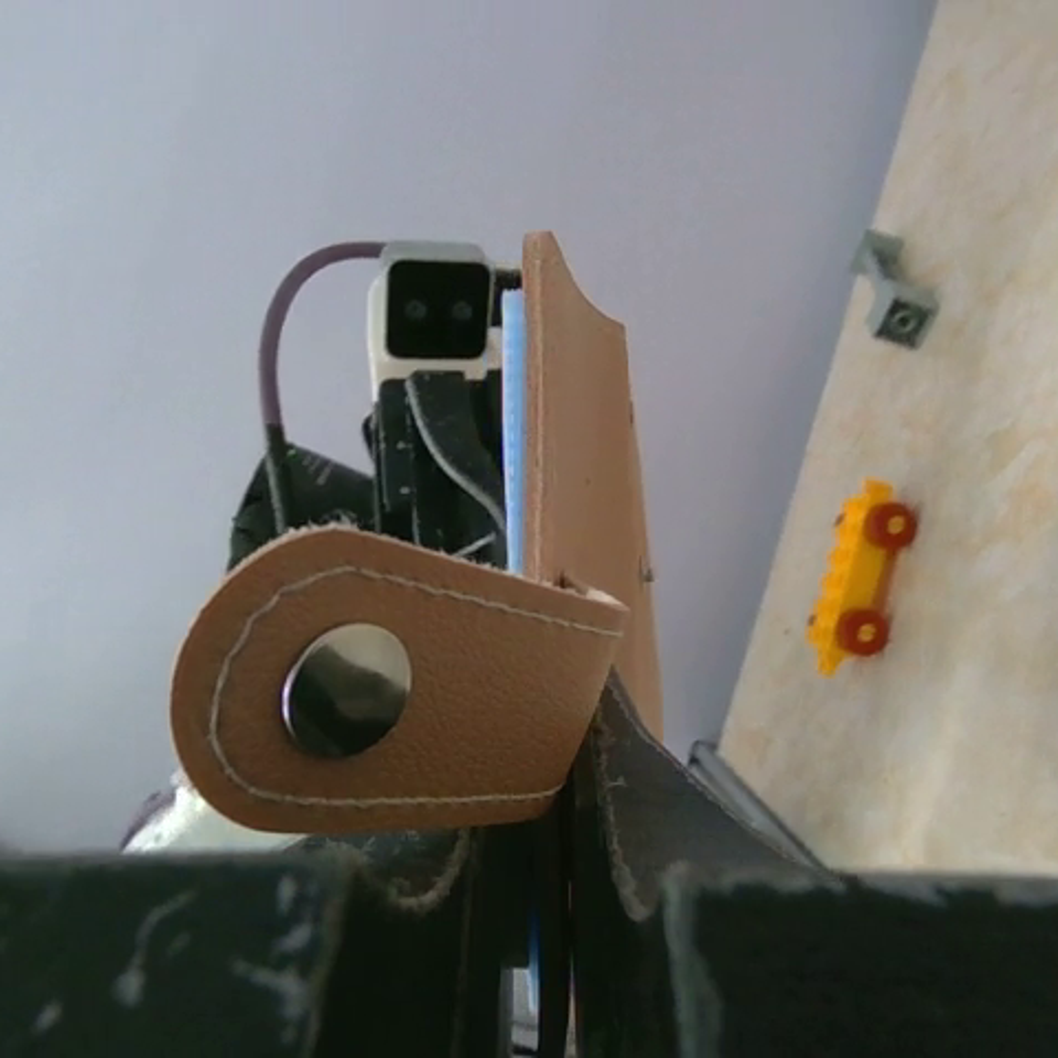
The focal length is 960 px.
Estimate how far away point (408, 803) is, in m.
0.082
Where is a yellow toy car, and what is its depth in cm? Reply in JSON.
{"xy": [876, 523], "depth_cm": 55.1}
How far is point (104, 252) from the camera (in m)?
0.795
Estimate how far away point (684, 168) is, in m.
0.835
